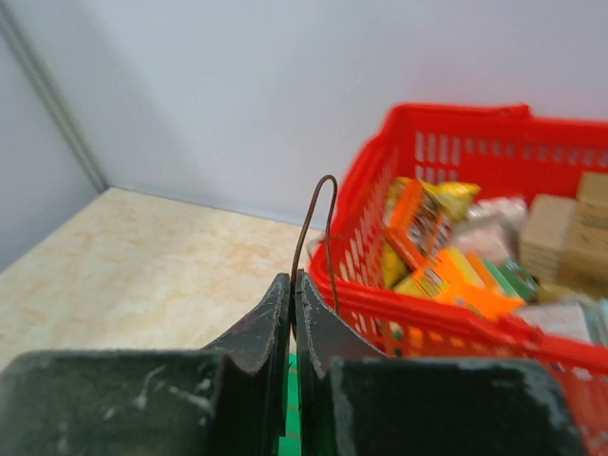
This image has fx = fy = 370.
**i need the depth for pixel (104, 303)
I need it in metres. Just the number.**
0.607

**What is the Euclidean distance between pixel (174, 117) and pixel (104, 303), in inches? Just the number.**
13.5

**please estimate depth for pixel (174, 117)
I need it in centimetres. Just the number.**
66.9

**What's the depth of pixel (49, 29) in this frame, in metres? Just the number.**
0.654

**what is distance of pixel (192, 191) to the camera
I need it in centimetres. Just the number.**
78.4

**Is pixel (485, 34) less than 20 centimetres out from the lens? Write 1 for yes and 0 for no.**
0

